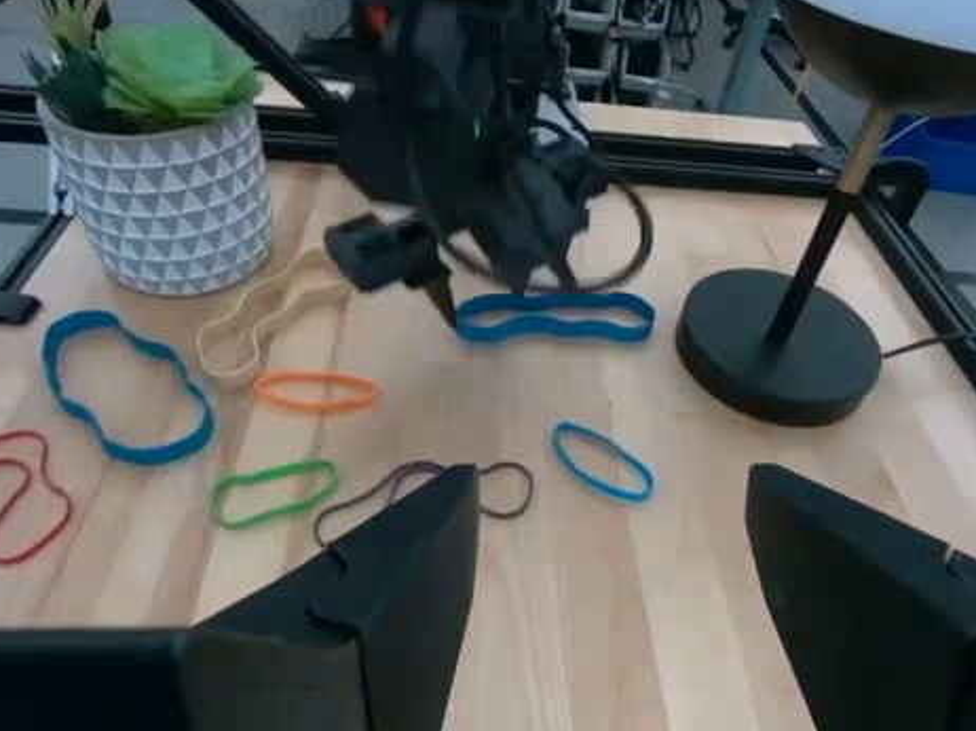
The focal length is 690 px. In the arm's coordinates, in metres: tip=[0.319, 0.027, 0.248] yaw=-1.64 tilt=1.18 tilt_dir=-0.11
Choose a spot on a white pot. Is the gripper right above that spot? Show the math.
White pot: at (161, 191)
Going straight down, the gripper lands: below the image
Gap right in the image ≈ -0.247 m
Gap up in the image ≈ 0.333 m
Image right, in the arm's axes = (cos(yaw), sin(yaw)) = (cos(-1.64), sin(-1.64)) = (-0.069, -0.998)
Image up, in the arm's axes = (-sin(yaw), cos(yaw)) = (0.998, -0.069)
Move = gap right * image right + gap up * image up = -0.247 * (-0.069, -0.998) + 0.333 * (0.998, -0.069) = (0.349, 0.224) m
Target = tip + move = (0.319, 0.027) + (0.349, 0.224) = (0.668, 0.251) m
Length of the move = sqrt(0.349^2 + 0.224^2) = 0.415 m
Lined up (within 0.02 m)? 0.415 >= 0.02, so no
